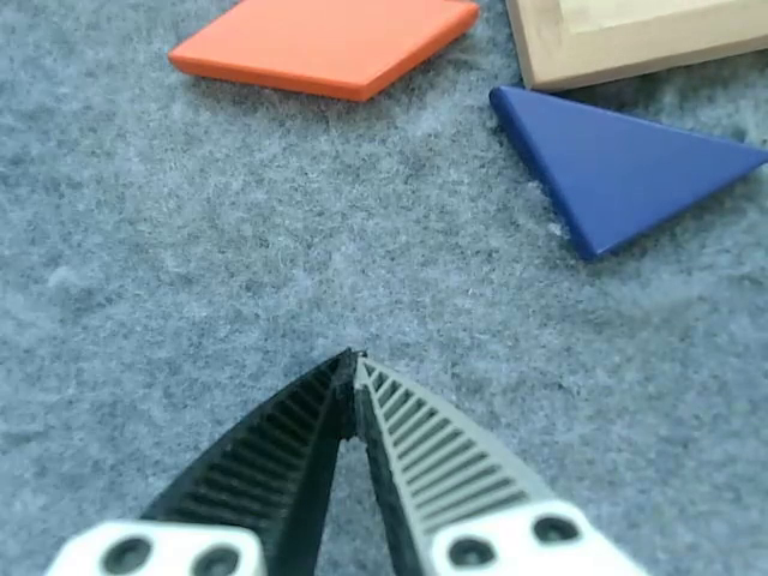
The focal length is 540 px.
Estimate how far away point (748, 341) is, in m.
0.124
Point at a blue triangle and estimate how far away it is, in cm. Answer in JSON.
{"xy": [617, 162], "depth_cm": 12.0}
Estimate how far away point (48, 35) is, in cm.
14.1
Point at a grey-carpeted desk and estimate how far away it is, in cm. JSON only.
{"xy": [155, 251], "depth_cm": 13.6}
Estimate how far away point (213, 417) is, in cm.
13.3
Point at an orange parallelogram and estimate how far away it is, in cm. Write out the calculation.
Location: (327, 43)
Edge pixels: (171, 51), (438, 51)
Size in pixels = 438 - 171 = 267 px
Real size ≈ 6.3 cm
Distance = focal length * real size / size in pixels = 540 * 6.3 / 267 = 12.7 cm
